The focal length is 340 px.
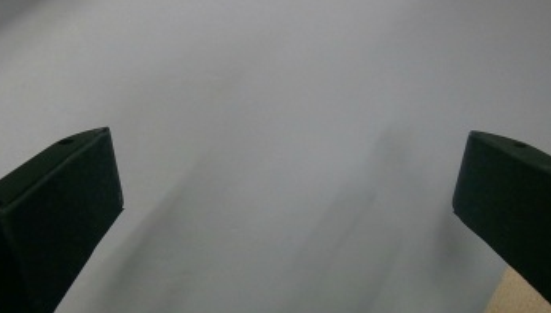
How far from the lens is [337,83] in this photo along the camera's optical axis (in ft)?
0.445

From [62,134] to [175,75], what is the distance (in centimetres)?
4.7

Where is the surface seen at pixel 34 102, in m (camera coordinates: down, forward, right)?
(-0.021, 0.129, -0.094)

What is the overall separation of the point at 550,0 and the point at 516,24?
22mm

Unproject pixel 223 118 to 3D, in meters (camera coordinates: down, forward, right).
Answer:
(-0.014, 0.128, -0.020)

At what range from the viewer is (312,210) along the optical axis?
11.5 centimetres

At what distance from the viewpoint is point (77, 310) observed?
0.100 m

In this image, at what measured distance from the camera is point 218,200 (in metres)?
0.115

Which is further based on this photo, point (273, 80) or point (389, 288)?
point (273, 80)

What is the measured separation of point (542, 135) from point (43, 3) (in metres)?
0.212

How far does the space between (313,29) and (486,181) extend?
95 mm

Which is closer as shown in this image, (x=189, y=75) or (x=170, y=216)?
(x=170, y=216)

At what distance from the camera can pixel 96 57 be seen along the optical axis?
138mm

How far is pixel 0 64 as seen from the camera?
135 mm

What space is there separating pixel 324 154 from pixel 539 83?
9.2 cm

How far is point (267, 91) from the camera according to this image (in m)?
0.134

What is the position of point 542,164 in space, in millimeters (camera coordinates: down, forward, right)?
(2, 68, 52)

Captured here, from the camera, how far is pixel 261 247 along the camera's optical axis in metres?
0.110

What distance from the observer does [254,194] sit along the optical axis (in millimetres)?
117

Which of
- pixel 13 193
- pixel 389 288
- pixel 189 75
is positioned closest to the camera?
pixel 13 193

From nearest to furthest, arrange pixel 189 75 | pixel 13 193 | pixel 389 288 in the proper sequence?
pixel 13 193 < pixel 389 288 < pixel 189 75

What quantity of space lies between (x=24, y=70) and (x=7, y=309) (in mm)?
111
